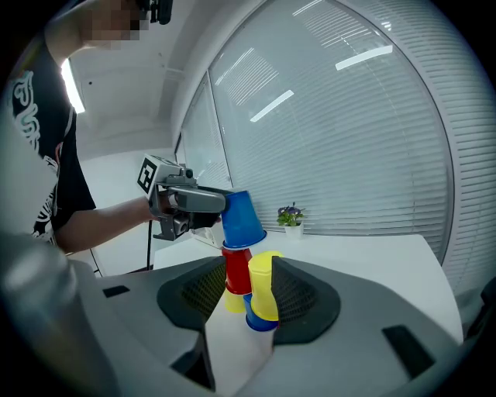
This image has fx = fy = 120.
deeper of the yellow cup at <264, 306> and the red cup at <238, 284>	The red cup.
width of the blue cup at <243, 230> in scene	4.9 centimetres.
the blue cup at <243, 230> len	7.4 centimetres.
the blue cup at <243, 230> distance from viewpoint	15.3 centimetres.
